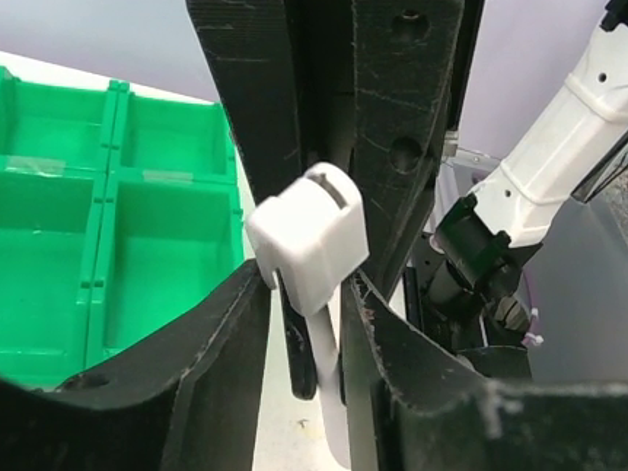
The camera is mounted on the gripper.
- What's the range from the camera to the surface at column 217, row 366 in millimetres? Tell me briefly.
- Around 84 mm.
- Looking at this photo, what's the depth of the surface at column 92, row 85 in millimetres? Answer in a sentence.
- The depth is 713 mm.
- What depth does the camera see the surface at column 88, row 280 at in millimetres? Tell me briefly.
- Close to 443 mm.
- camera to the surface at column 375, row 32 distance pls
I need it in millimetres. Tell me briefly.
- 120 mm or so.
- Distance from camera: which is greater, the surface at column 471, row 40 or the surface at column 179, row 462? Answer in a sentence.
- I'd go with the surface at column 471, row 40.
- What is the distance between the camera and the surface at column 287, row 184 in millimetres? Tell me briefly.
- Somewhere near 154 mm.
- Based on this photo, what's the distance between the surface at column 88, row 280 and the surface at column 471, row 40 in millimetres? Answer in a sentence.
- They're about 372 mm apart.
